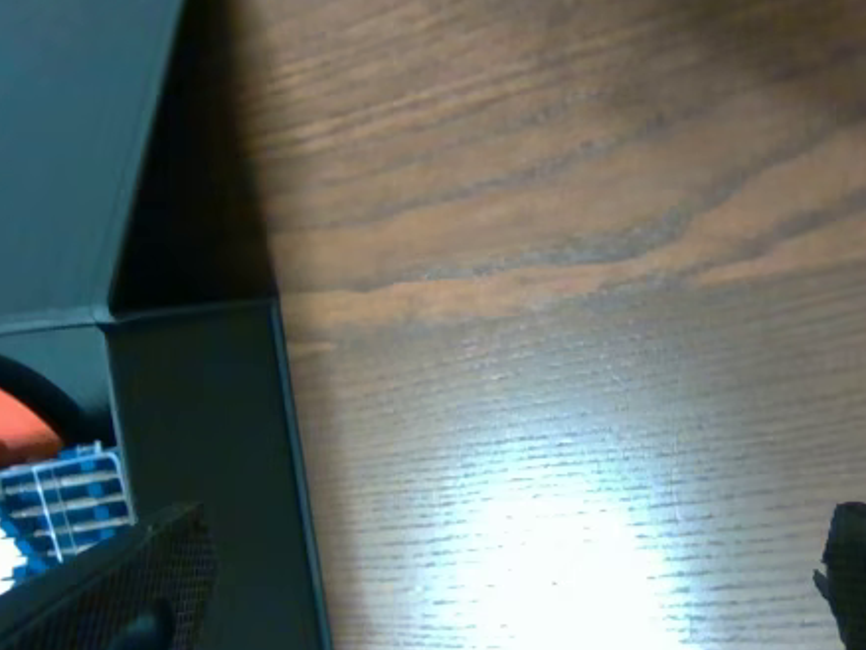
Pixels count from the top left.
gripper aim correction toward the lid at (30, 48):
19.2 cm to the left and 6.5 cm up
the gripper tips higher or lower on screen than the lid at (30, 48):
lower
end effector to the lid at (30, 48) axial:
19.9 cm
